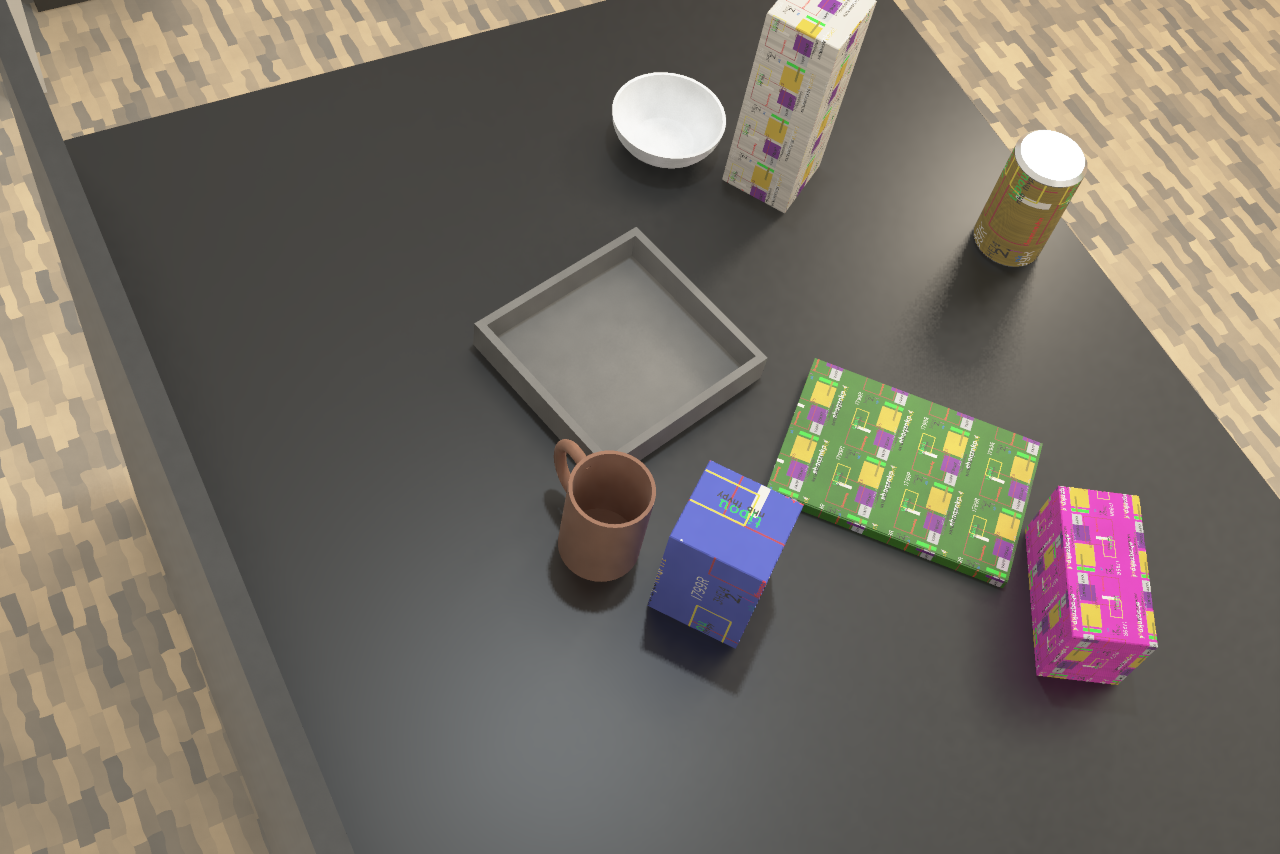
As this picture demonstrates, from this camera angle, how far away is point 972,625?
3.938ft

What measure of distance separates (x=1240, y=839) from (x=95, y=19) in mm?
1988

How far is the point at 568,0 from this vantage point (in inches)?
97.22

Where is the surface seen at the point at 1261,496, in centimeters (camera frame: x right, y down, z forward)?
(54.1, 6.0, 130.3)

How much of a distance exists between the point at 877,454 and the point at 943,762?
26.4 centimetres

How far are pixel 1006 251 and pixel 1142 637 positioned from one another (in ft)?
1.348

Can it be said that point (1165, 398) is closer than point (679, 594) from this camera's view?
No

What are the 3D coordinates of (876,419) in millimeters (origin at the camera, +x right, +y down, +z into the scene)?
(202, -6, 1277)

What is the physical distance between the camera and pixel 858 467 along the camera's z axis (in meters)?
1.249

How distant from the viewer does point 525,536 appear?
118.9 cm

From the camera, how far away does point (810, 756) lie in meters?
1.125

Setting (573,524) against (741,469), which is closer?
(573,524)

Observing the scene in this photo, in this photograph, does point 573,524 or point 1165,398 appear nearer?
point 573,524

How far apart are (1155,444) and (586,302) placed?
1.691 feet

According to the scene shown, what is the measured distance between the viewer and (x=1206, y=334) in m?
2.276

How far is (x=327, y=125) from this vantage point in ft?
4.537

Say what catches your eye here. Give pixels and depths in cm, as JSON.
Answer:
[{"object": "box", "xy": [722, 553], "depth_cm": 106.9}]

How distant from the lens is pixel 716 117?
141.4 cm
